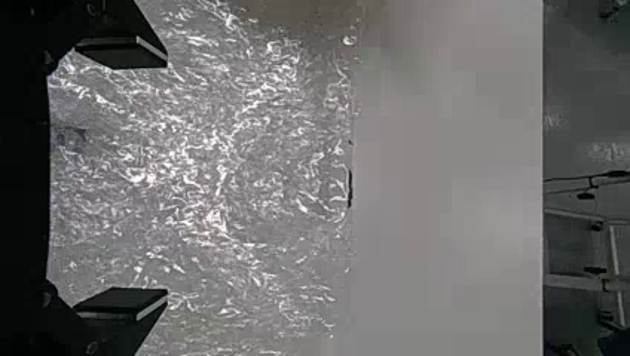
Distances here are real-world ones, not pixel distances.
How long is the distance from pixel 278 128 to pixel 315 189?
0.180 ft

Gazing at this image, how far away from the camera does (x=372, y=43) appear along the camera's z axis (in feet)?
1.041

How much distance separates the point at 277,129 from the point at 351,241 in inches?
4.22

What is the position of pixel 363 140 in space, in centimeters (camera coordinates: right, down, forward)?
(4.0, -3.3, 29.3)

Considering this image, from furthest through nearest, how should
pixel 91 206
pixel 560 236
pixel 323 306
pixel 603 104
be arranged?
pixel 603 104
pixel 560 236
pixel 323 306
pixel 91 206

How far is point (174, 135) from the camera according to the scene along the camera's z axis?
0.219m

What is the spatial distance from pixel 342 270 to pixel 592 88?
2.415 metres

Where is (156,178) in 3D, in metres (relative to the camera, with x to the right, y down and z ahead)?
(-0.106, 0.001, 0.210)

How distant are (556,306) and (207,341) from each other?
6.129 ft

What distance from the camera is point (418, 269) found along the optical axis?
29.3cm

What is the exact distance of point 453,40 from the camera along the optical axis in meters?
0.365

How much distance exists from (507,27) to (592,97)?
207.1 centimetres

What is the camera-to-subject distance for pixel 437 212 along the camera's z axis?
0.313 meters

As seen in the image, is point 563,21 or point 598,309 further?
point 563,21

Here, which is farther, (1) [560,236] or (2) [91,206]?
(1) [560,236]

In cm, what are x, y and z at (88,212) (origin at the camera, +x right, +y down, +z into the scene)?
(-13.9, 2.2, 19.3)

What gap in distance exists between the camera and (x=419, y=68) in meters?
0.336

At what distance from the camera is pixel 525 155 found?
1.235 feet

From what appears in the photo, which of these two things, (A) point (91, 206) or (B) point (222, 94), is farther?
(B) point (222, 94)

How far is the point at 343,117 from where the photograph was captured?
272 millimetres

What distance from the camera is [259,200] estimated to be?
0.763 feet

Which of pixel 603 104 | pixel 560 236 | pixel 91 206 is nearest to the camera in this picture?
pixel 91 206

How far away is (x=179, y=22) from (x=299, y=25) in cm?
9.8
